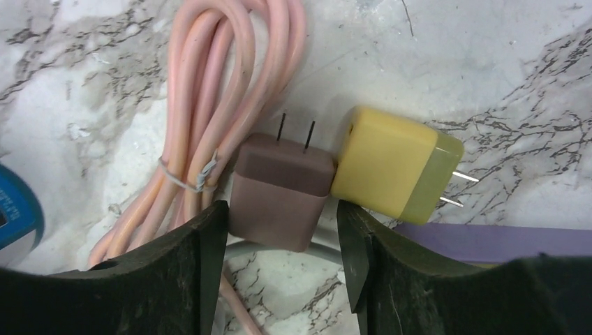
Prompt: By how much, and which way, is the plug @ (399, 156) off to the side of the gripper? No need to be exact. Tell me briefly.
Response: About 5 cm to the right, I think.

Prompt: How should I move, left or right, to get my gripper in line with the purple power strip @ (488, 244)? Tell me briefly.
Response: Right!

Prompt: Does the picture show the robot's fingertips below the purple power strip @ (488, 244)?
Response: No.

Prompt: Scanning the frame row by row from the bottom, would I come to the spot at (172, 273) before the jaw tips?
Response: Yes.

